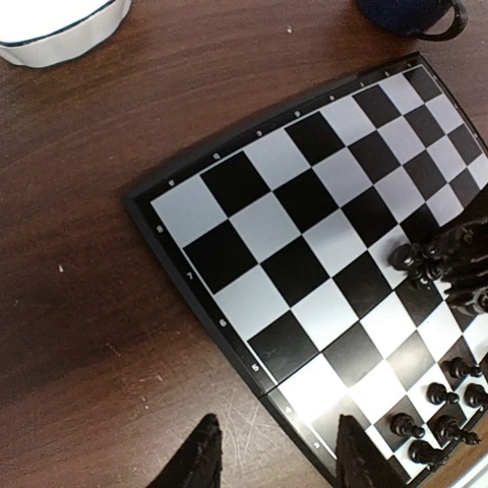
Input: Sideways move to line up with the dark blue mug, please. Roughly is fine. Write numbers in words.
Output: right by four inches
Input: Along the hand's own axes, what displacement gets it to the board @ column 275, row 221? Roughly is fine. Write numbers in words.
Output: left by zero inches, up by one inch, forward by five inches
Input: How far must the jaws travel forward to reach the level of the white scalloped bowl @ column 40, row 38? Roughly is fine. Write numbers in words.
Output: five inches
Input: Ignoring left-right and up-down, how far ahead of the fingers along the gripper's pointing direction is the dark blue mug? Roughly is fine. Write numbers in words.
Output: ten inches
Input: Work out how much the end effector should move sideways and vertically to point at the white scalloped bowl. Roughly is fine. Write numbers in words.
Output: left by six inches, up by six inches
